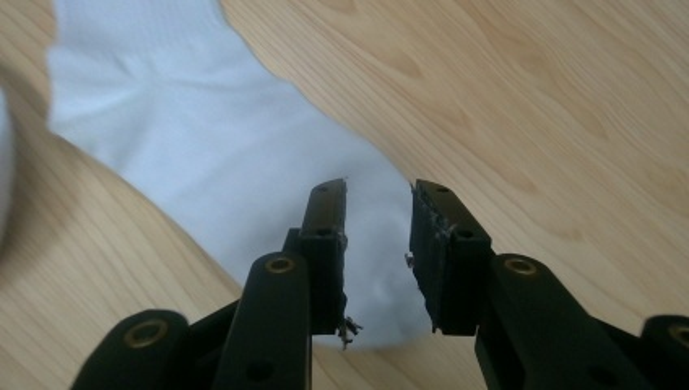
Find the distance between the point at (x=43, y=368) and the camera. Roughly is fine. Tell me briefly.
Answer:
The estimated depth of the point at (x=43, y=368) from the camera is 5 inches.
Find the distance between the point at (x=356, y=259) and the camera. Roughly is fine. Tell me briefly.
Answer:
The estimated depth of the point at (x=356, y=259) from the camera is 6 inches.
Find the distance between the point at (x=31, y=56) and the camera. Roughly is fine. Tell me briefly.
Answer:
The estimated depth of the point at (x=31, y=56) from the camera is 6 inches.
